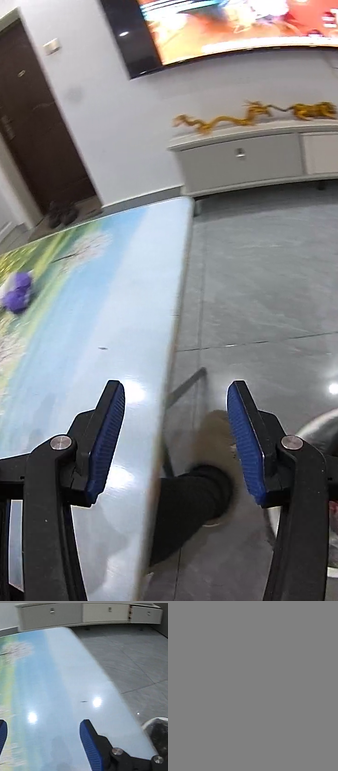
> How far does the camera sit from the landscape-print table at 58,677?
1: 30 cm
2: 12 cm
3: 7 cm
4: 19 cm
1
> How far does the camera sit from the low TV cabinet at 84,613?
1: 70 cm
2: 138 cm
3: 271 cm
4: 531 cm
2
> How far does the camera sit from the white bin at 165,719?
1: 101 cm
2: 11 cm
3: 48 cm
4: 23 cm
3
